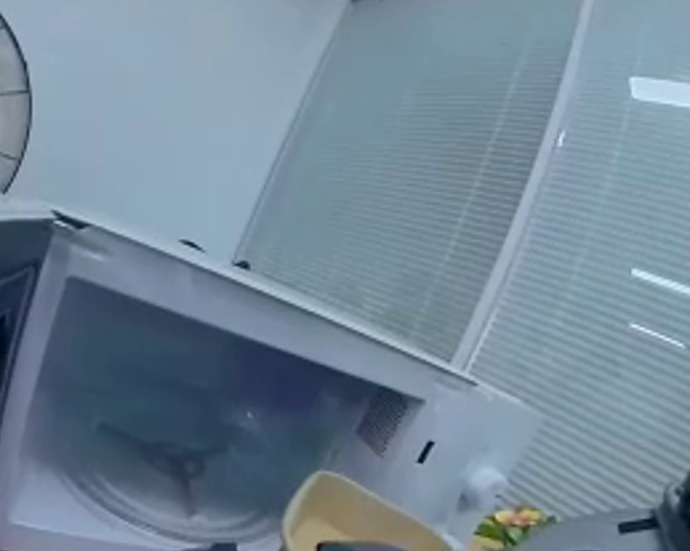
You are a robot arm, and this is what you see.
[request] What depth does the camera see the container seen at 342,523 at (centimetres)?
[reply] 26.5 centimetres.
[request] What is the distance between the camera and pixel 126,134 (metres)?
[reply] 1.408 metres.
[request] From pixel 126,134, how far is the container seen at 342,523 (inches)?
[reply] 63.0 inches.
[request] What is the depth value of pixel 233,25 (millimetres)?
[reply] 1627 millimetres.
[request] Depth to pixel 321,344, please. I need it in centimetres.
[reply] 26.4 centimetres.
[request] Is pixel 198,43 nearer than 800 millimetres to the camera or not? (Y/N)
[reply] N.
